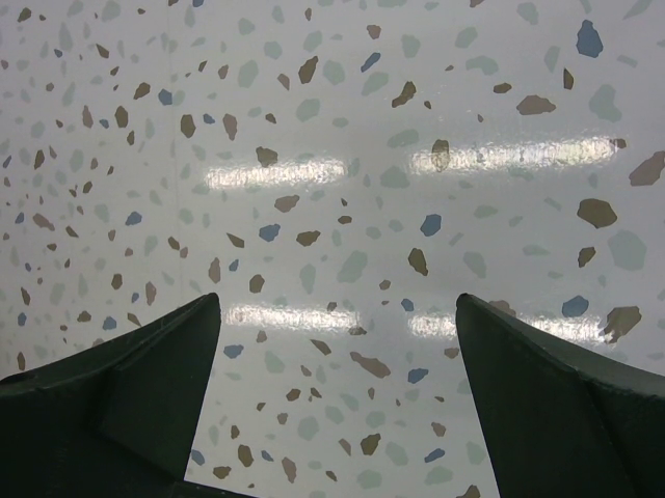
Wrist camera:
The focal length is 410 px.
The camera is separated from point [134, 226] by 355 millimeters.
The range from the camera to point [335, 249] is 294 millimeters.
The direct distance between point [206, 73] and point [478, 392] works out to 305 millimeters.
